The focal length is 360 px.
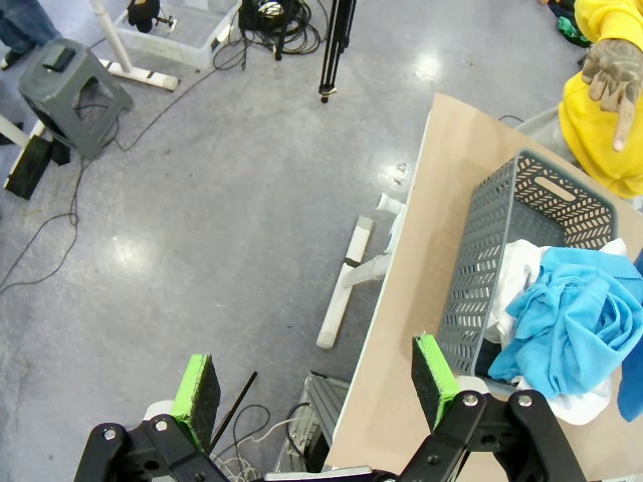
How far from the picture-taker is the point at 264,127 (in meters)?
1.434

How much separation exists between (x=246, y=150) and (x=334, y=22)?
1.990ft

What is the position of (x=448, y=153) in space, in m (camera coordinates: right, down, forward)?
(0.198, -0.142, 0.530)

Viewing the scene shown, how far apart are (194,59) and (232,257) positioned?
2.919 ft

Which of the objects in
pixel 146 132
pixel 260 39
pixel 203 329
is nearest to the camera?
pixel 203 329

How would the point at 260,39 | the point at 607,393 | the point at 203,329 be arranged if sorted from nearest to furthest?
the point at 607,393, the point at 203,329, the point at 260,39

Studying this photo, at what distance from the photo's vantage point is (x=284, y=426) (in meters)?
1.239

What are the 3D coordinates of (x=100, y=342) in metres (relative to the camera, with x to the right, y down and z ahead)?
(-0.864, 0.387, 1.209)

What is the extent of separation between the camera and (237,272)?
1.324 metres

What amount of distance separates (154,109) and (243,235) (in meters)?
0.700

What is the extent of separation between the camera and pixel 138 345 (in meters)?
1.229

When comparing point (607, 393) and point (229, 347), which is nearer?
point (607, 393)

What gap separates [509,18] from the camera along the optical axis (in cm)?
179.4

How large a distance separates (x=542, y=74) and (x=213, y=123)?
1.878 meters

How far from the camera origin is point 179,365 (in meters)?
1.238

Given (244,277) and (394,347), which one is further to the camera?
(244,277)

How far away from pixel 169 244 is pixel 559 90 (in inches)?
89.49

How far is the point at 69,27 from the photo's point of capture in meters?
1.471

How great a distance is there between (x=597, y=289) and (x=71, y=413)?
1.701 metres

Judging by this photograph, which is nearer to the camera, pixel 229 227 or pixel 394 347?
pixel 394 347

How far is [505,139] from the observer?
55.3 centimetres

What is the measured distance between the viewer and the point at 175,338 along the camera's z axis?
1253 millimetres

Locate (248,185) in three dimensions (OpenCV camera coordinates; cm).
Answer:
(-28.2, -23.0, 138.4)
